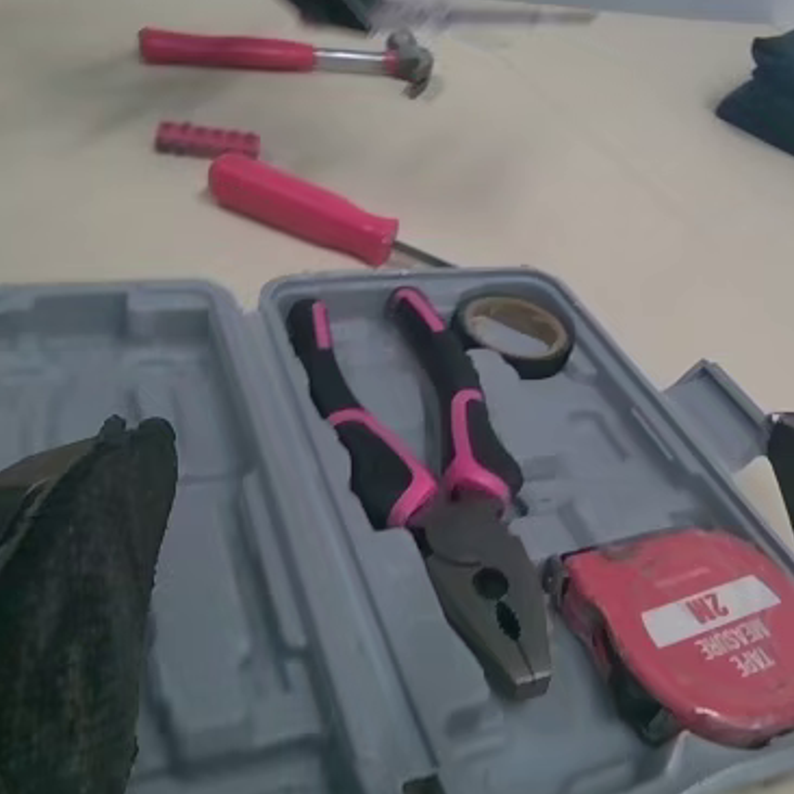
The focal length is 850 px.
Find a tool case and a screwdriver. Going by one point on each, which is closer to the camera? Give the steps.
Tool case: pixel (313, 686), depth ≈ 18.7 cm
Screwdriver: pixel (259, 189), depth ≈ 35.6 cm
Depths: 18.7 < 35.6
Closer: tool case
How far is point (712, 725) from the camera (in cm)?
18.9
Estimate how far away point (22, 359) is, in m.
0.257
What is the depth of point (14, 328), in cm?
26.6
